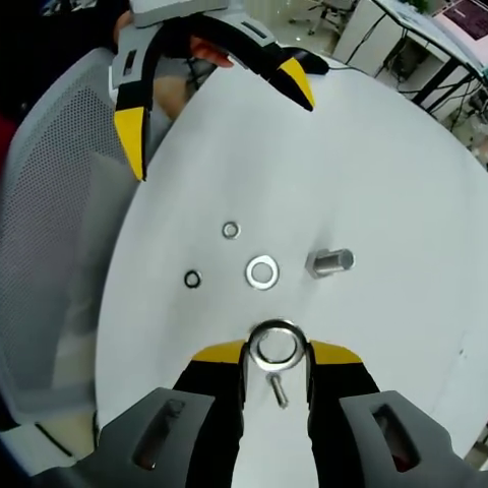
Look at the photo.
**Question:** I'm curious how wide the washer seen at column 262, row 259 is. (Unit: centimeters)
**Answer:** I'd put it at 3.6 cm.

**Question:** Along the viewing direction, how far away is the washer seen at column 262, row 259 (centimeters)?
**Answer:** It's 22.9 cm away.

